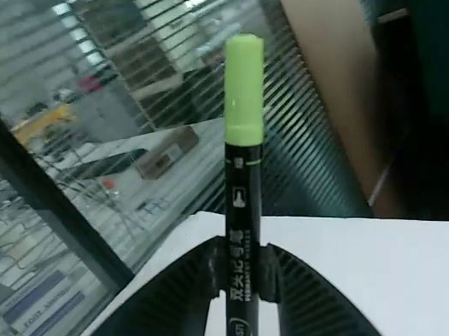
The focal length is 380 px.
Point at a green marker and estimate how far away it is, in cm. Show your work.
Pixel: (239, 231)
Edge pixels: (226, 216), (260, 216)
Span in the image = 260 - 226 = 34 px
Actual span ~ 1.2 cm
Distance from the camera = focal length * actual span / span in the image = 380 * 1.2 / 34 = 13.4 cm
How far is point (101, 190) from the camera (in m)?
0.725
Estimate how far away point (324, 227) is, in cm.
56.6
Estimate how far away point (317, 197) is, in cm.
122.1
